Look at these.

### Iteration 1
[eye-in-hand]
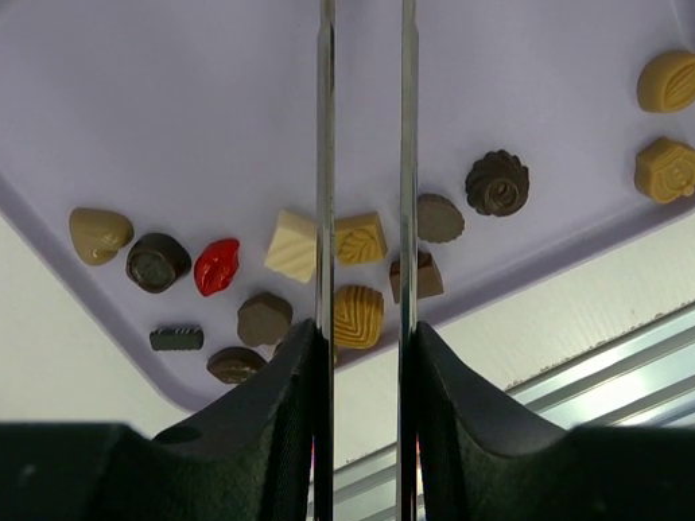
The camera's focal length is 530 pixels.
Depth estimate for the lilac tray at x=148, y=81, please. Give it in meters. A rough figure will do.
roughly 0.23 meters
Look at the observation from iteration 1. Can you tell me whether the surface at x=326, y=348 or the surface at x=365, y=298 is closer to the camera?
the surface at x=326, y=348

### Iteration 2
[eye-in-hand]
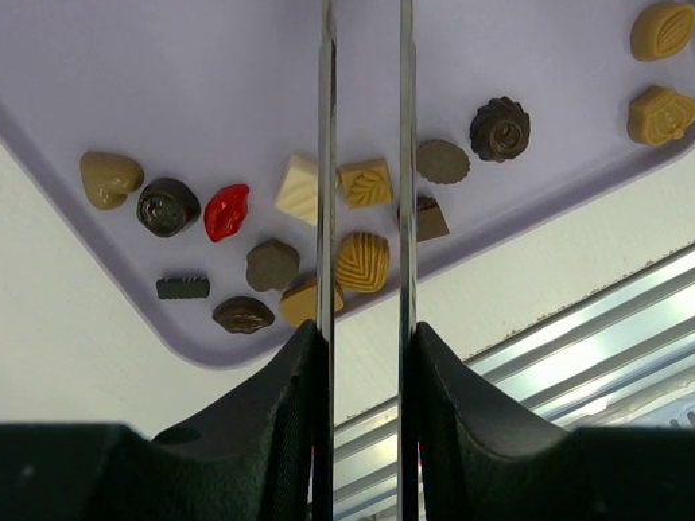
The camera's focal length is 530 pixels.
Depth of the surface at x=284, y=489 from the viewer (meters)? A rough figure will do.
roughly 0.07 meters
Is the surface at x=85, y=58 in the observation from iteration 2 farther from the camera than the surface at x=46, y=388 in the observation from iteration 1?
no
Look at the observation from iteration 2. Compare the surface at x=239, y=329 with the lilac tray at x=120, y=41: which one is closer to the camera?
the lilac tray at x=120, y=41
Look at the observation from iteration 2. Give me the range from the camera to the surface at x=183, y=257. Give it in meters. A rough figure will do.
roughly 0.28 meters
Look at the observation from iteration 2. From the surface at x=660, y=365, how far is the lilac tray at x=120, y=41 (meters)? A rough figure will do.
roughly 0.33 meters
